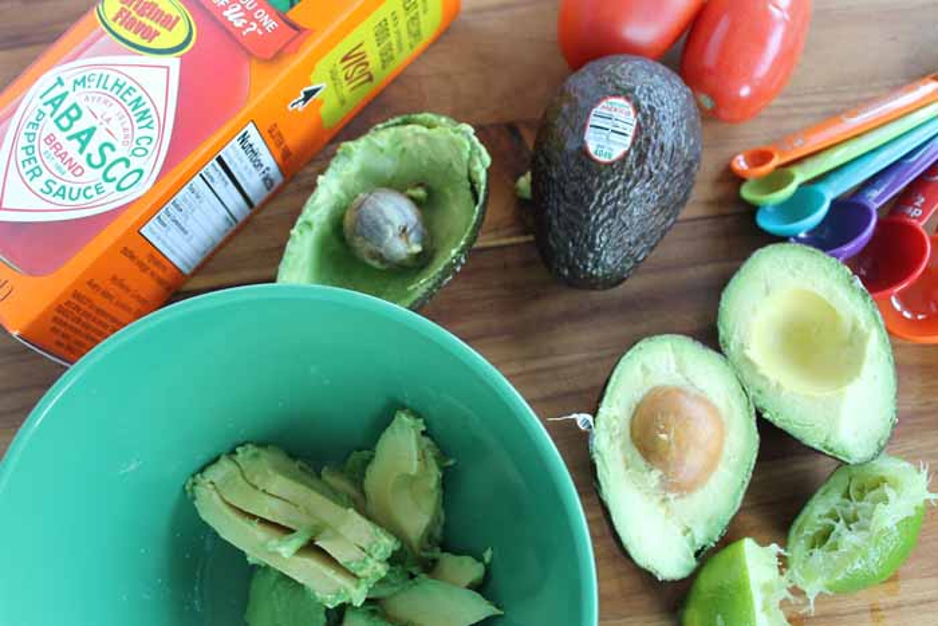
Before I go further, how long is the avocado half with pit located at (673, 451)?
Somewhere around 3.7 inches.
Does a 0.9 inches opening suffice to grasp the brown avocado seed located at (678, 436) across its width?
no
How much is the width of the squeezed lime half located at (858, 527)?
Roughly 1.7 inches.
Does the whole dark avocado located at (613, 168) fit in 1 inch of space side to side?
no
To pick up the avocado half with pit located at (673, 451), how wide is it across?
Approximately 2.5 inches.
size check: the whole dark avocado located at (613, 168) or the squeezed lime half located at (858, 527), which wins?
The whole dark avocado is larger.
